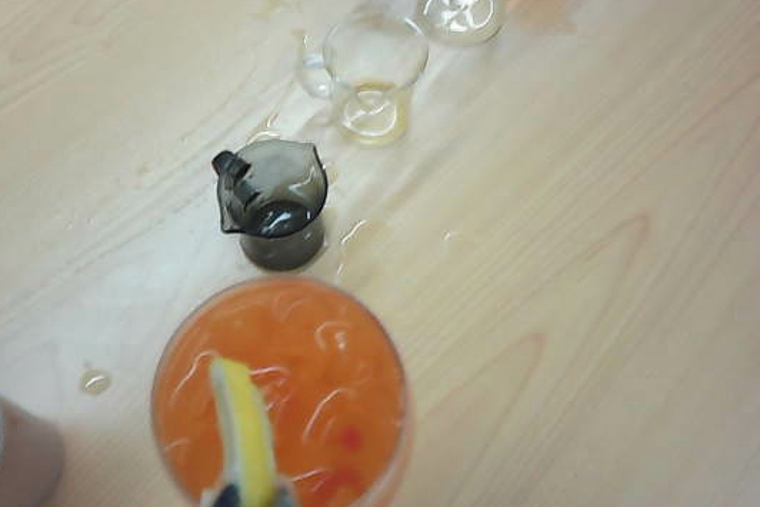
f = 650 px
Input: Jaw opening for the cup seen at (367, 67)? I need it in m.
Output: about 0.079 metres
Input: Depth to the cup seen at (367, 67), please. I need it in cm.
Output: about 44.4 centimetres
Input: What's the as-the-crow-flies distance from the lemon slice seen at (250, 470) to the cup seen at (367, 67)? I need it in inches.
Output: about 14.9 inches
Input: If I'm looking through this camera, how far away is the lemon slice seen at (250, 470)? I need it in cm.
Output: about 10.4 centimetres
